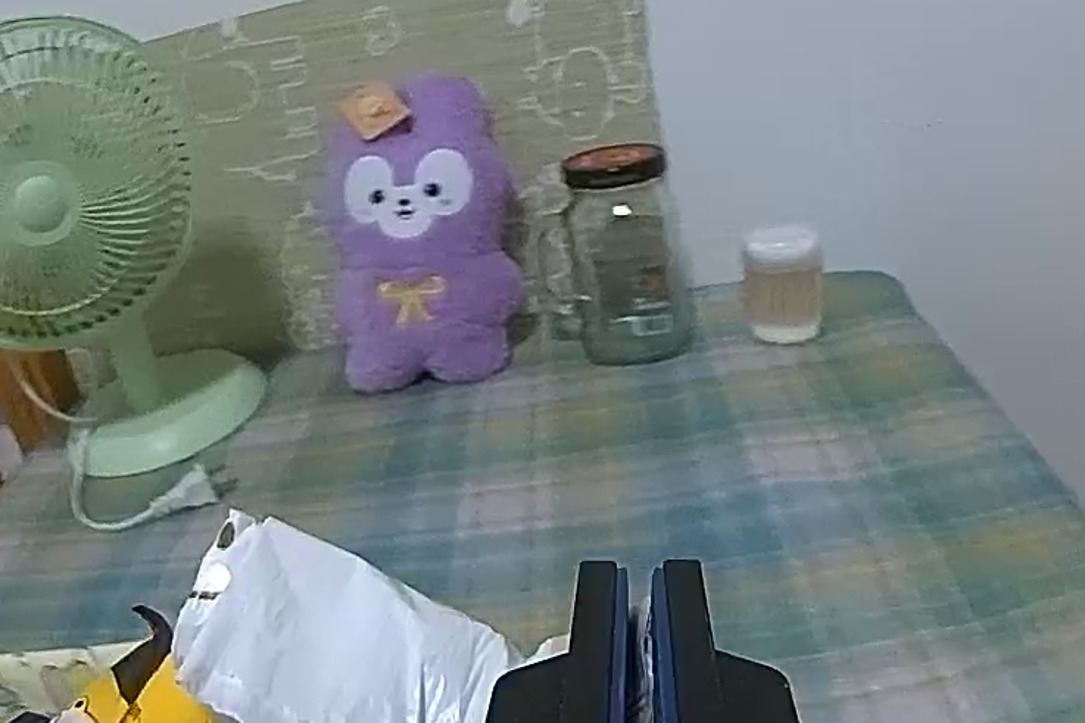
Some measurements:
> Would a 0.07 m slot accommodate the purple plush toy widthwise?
no
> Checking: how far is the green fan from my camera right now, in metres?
0.447
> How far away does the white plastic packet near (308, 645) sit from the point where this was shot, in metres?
0.118
